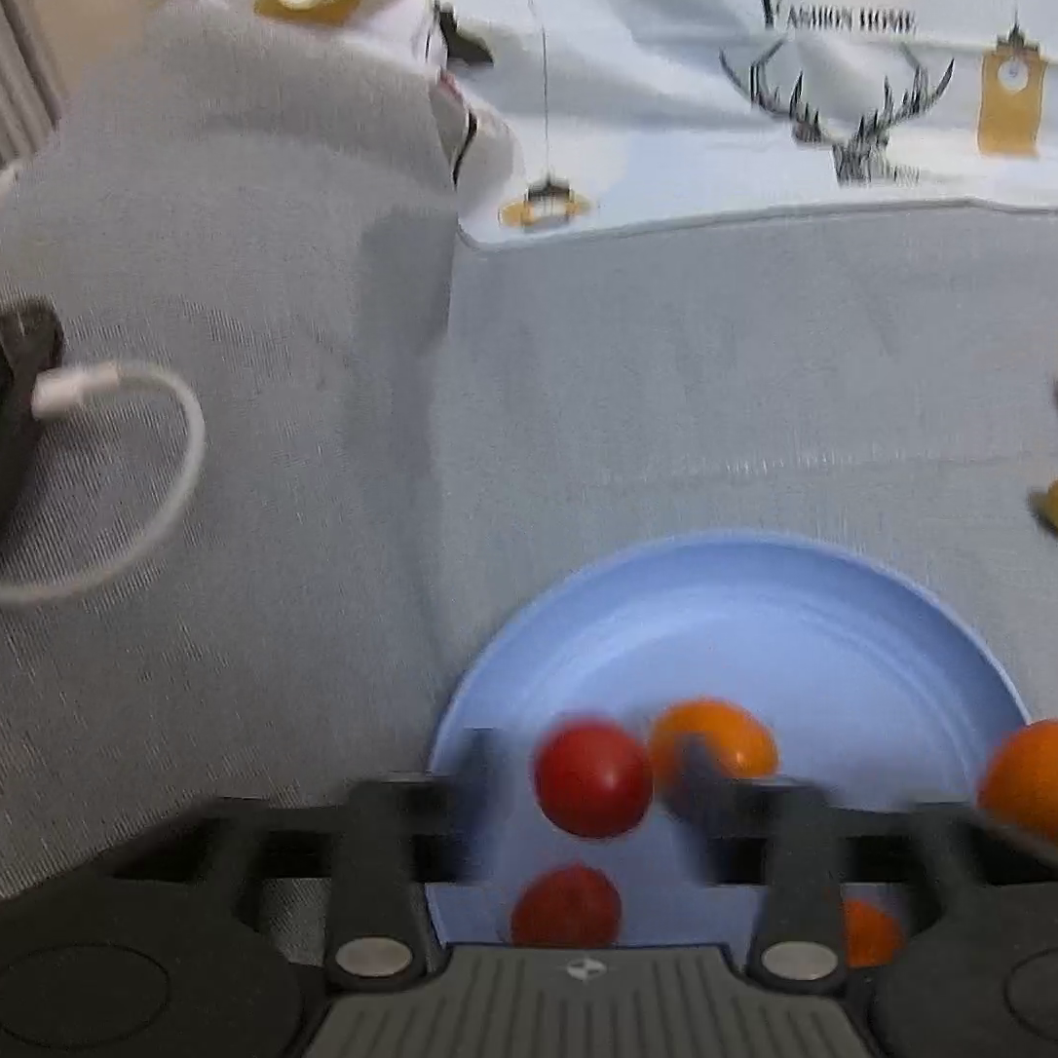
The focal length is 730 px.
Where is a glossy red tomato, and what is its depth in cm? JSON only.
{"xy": [593, 778], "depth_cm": 21.5}
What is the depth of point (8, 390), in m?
0.123
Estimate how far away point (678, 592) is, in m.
0.260
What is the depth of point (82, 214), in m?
0.177
